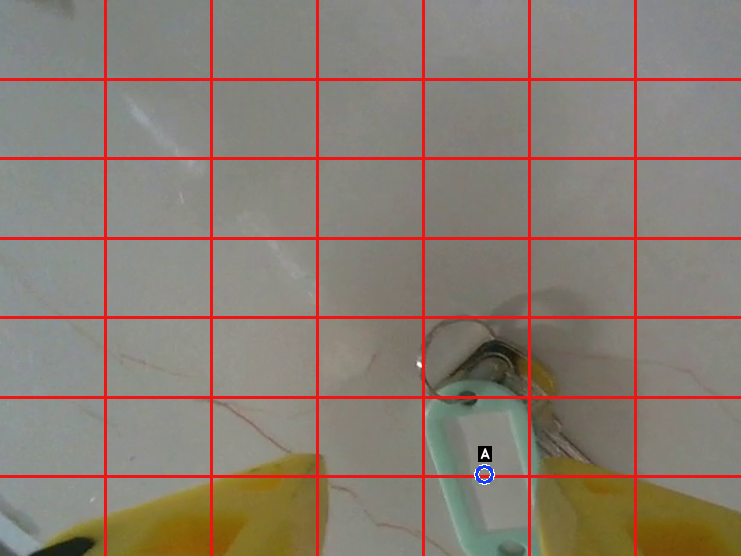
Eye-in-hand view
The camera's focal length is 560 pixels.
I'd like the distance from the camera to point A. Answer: 12.1 centimetres
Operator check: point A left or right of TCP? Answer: Right
